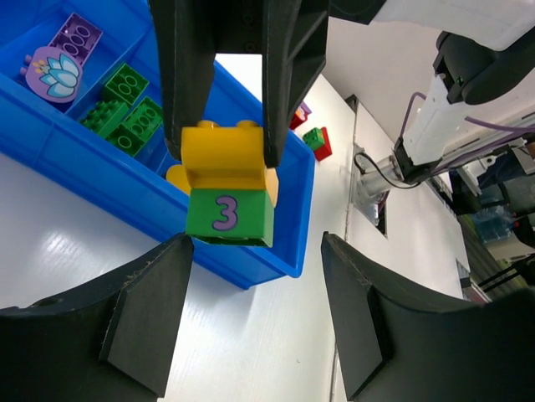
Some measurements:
In the camera view, is neither 'the gripper is left of the green lego at x=125, y=87' nor 'the green lego at x=125, y=87 is right of the gripper' false?
no
If I want to set a napkin beside the green brick at x=216, y=224 on the side facing the green lego at x=125, y=87, which side of the green brick at x=216, y=224 is that in the image, right or left?
left
